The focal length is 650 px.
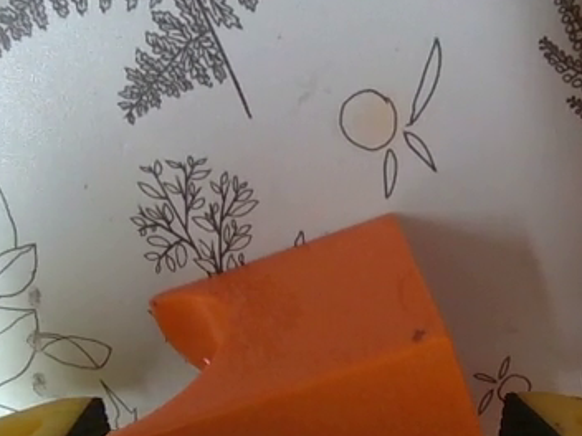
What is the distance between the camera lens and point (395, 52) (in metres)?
0.084

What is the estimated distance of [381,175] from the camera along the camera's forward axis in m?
0.090

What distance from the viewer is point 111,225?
9.2 centimetres

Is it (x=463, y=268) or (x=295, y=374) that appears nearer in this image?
(x=295, y=374)

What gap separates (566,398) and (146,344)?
0.061 m

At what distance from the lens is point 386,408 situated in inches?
2.68

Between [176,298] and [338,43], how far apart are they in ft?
0.141

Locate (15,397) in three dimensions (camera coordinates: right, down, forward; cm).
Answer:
(-4.3, 2.8, 10.3)

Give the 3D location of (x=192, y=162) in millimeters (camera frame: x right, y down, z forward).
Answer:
(-14, -8, 89)

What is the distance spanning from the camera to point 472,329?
10.1cm

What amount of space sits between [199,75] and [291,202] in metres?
0.022

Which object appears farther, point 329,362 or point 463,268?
point 463,268

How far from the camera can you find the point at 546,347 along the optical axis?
0.103 metres

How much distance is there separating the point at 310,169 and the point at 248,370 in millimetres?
30

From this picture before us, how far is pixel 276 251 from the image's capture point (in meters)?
0.095

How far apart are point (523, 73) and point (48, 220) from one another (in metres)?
0.069

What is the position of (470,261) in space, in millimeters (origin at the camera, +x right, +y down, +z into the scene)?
(27, 6, 96)

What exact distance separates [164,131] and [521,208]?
0.052 metres

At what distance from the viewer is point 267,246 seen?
0.094 metres

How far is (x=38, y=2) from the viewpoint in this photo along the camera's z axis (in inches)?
3.13

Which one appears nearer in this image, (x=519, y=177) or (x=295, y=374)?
(x=295, y=374)
